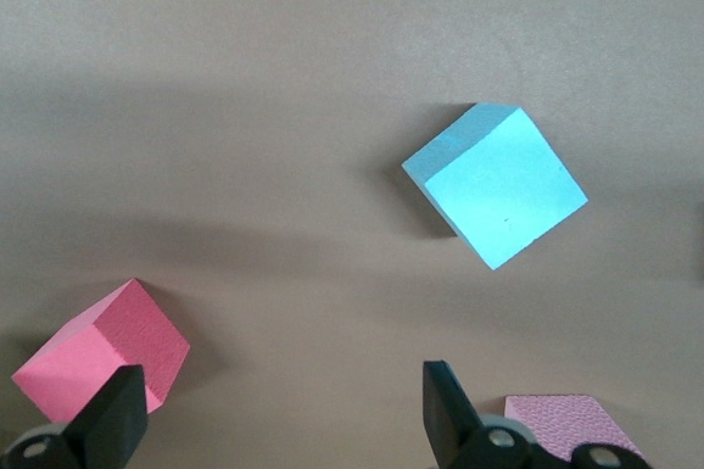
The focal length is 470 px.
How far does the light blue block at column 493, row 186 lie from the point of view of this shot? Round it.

Its depth is about 23 cm.

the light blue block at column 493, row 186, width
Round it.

Somewhere near 6 cm.

